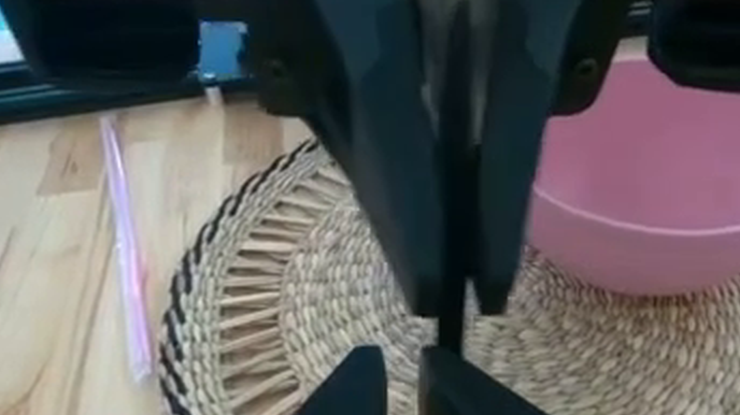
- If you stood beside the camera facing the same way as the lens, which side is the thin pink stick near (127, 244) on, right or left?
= left
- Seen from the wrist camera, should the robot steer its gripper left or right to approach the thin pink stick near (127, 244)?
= left
